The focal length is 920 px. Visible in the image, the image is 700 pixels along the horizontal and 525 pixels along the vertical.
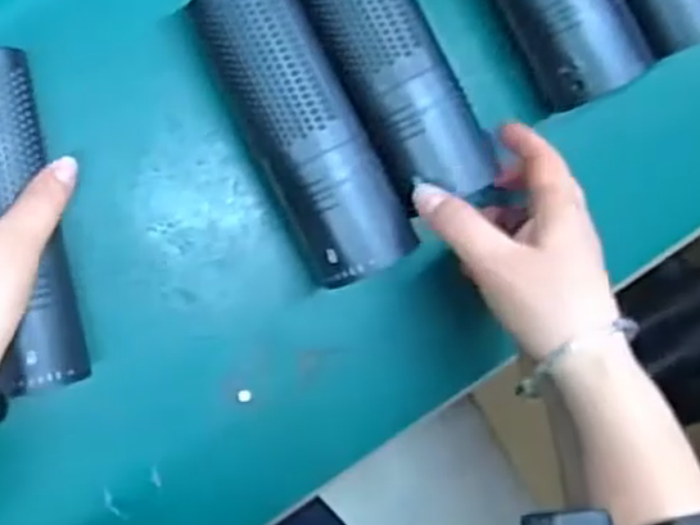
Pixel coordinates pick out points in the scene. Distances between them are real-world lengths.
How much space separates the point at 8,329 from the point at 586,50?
0.33 meters

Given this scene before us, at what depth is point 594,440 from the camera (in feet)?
1.34

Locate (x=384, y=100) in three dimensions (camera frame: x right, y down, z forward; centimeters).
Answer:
(1.6, -8.1, 46.8)

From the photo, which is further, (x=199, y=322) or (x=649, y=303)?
(x=649, y=303)

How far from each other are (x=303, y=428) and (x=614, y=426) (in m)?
0.17

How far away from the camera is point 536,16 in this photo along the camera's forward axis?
0.51 metres

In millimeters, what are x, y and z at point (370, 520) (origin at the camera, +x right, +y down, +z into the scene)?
(26, 374, 1352)

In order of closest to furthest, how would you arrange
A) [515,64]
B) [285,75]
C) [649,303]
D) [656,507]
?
[656,507], [285,75], [515,64], [649,303]

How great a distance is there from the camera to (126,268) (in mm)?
485

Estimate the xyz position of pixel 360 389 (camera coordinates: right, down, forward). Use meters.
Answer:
(0.004, 0.070, 0.513)

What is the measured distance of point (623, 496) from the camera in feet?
1.30

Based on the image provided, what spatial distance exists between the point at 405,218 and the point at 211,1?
0.478ft

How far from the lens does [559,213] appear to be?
1.487 ft

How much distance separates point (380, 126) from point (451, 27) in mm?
94

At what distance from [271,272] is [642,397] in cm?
19.4

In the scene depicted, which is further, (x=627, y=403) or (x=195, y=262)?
(x=195, y=262)

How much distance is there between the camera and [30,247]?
0.38 meters

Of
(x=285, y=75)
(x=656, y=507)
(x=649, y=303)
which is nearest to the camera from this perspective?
(x=656, y=507)

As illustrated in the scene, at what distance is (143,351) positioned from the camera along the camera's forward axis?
48.2 centimetres

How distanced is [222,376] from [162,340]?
0.04 m

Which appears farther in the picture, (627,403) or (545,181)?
(545,181)

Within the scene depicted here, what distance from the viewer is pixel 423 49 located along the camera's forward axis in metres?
0.47

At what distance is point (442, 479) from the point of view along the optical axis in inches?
51.26
